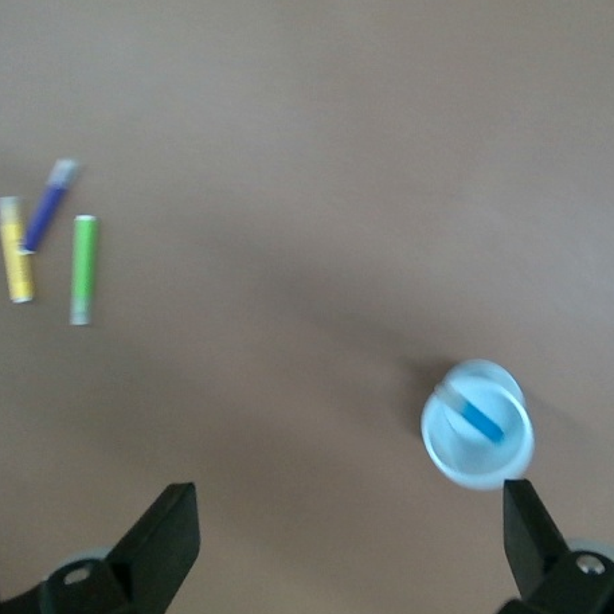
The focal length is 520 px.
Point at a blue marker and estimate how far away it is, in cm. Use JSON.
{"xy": [63, 172], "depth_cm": 61.9}
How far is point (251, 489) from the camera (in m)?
0.59
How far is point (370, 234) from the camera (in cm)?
54.4
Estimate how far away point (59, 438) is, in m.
0.65
